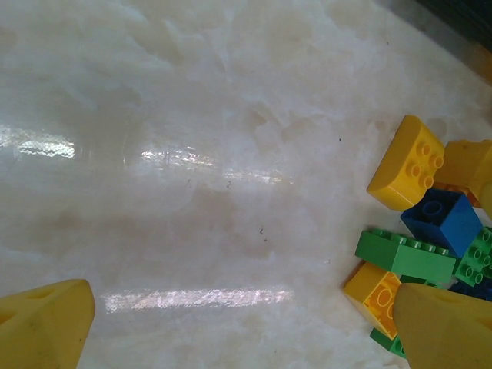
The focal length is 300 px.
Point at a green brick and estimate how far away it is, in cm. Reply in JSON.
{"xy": [395, 253], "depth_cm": 19.1}
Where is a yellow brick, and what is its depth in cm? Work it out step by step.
Position in the image: (402, 180)
Edges: (389, 207), (428, 130)
Size in the image = √((428 − 389)² + (207 − 130)²) = 86 px
Physical size ≈ 5.9 cm
Depth = focal length × physical size ÷ size in the image = 300 × 5.9 ÷ 86 = 20.6 cm
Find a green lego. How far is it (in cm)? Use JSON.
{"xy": [393, 346], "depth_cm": 22.1}
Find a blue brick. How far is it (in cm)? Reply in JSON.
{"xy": [444, 221], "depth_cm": 20.6}
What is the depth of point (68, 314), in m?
0.082
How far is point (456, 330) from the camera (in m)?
0.068
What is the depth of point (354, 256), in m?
0.219
